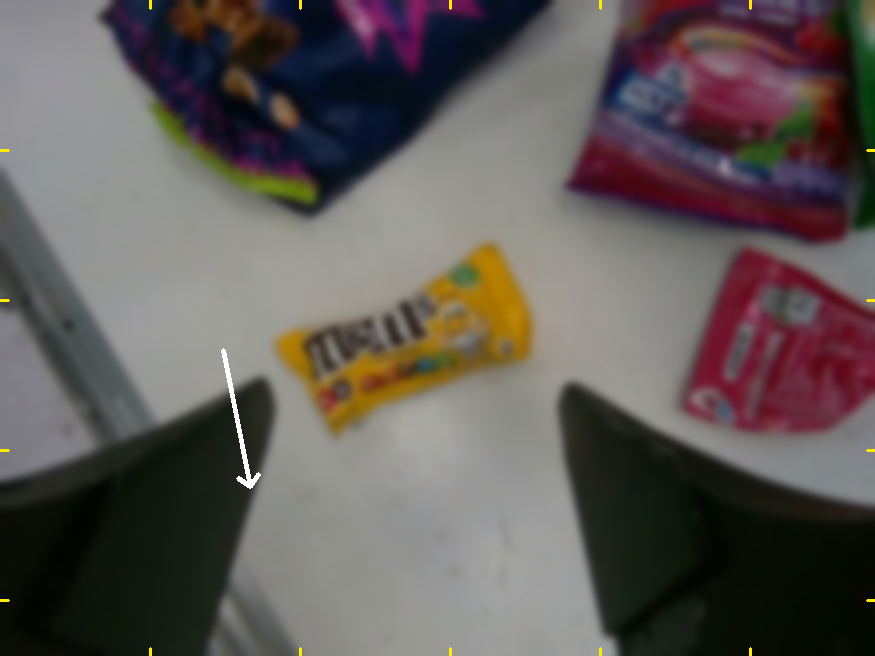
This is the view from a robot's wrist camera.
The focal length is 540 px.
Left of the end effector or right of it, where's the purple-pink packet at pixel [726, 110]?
right
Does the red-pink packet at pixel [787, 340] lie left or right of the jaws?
right
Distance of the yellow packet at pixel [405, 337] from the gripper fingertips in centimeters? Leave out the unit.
12.8
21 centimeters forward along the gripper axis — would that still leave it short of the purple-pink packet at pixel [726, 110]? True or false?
false
